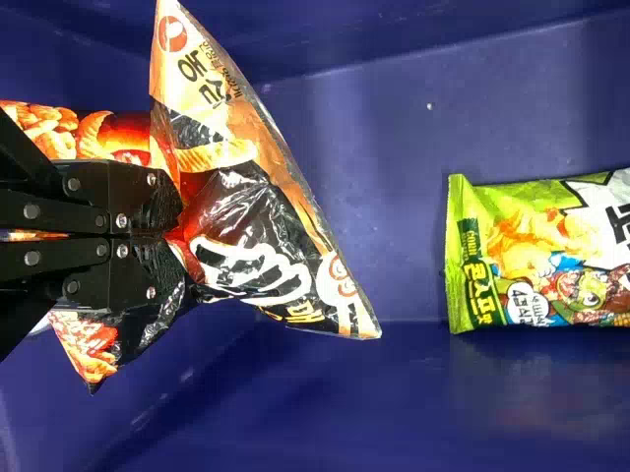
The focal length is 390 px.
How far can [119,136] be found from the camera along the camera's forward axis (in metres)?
0.161

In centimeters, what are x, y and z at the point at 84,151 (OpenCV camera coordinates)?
(-9.7, -3.4, 15.8)

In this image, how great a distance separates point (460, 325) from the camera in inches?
9.94

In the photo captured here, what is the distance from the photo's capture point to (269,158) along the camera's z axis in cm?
14.1

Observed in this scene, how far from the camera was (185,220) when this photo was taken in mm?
147

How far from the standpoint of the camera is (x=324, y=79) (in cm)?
26.6

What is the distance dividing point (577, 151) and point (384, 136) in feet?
0.381

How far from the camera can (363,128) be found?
10.44 inches

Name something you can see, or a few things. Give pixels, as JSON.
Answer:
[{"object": "black-and-orange snack bag", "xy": [250, 236]}, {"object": "green snack bag", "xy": [522, 256]}]

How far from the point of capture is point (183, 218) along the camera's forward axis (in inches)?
5.77

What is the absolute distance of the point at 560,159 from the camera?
23.3 centimetres

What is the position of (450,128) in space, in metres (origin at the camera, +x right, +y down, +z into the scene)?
(0.084, -0.068, 0.248)
